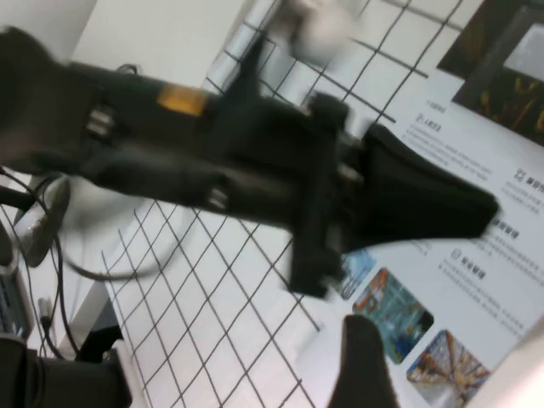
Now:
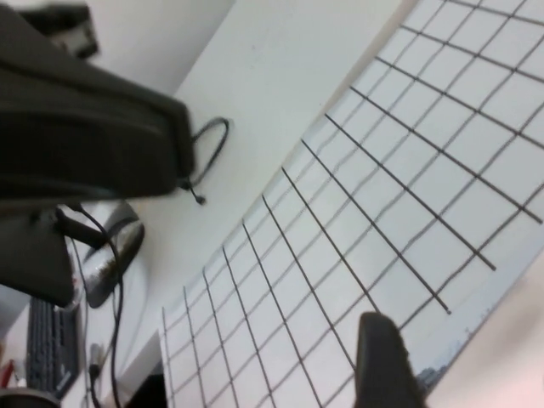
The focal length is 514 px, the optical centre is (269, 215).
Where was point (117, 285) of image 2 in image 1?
[53, 242]
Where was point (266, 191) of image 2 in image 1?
hidden
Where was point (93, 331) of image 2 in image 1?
[37, 288]
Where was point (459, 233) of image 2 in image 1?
hidden
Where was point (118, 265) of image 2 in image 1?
[50, 222]
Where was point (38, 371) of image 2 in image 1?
out of view
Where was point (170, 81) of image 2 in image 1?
[68, 36]
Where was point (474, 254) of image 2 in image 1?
hidden
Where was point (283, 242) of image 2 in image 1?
hidden
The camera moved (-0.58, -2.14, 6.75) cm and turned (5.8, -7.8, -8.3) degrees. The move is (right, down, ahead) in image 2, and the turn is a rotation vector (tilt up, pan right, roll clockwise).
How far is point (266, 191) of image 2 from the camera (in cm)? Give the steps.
Same point in image 1: hidden, so can't triangulate
Depth: about 61.5 cm
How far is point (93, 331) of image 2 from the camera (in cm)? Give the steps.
Same point in image 1: (37, 288)
Lens distortion: small
Corrected for the turn = (37, 288) rotated by (-5.8, 7.8, 8.3) degrees = (102, 308)
Disparity in y = 308 - 331 = -23 px
Pixels from centre = 308 - 215 = 93 px
Depth = (focal length * move down - pixels from centre * move ahead) / disparity = (514 * (-2.14) - 93 * 6.75) / (-23) = (-1099.96 - 627.75) / (-23) = -1727.71 / (-23) = 75.1 cm
